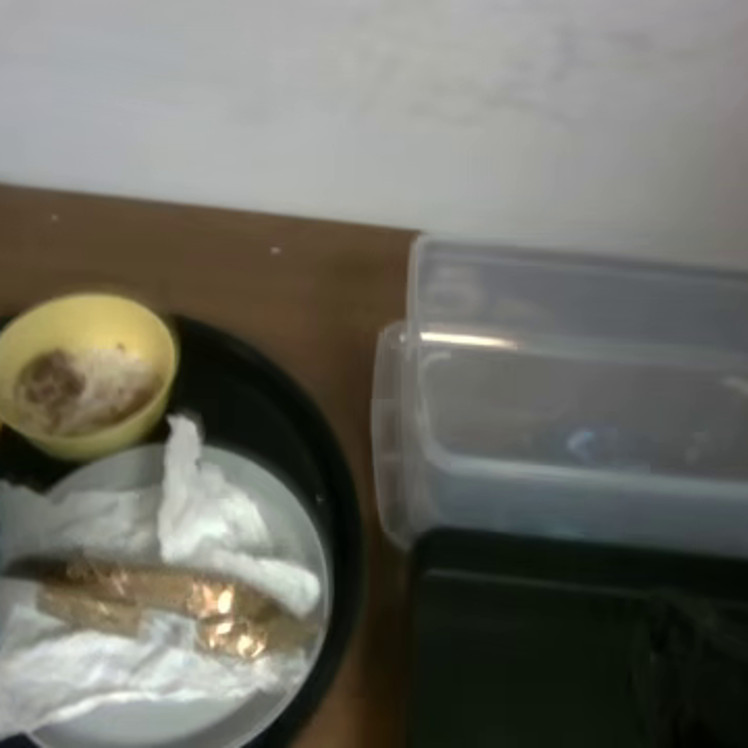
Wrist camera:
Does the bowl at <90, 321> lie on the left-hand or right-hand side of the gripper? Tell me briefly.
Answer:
The bowl at <90, 321> is positioned to the gripper's left.
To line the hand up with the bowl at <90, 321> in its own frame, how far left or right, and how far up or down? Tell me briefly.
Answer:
It's 0.160 metres left and 0.094 metres down.
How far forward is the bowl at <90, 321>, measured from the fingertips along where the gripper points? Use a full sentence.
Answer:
Projected onto the approach axis, the distance from the fingertips to the bowl at <90, 321> comes to 0.376 metres.
